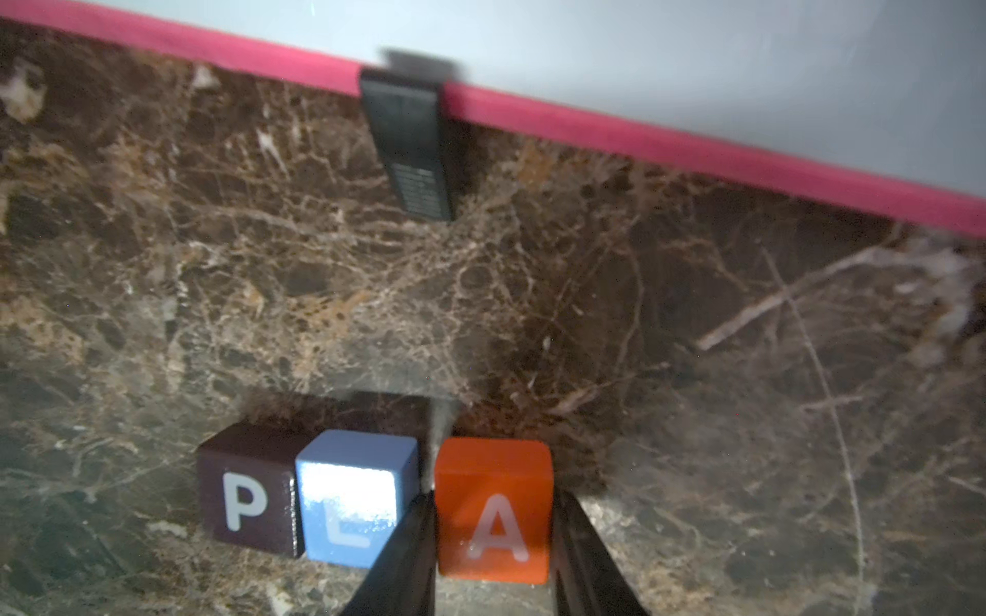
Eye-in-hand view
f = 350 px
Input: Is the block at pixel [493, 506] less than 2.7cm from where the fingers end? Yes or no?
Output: yes
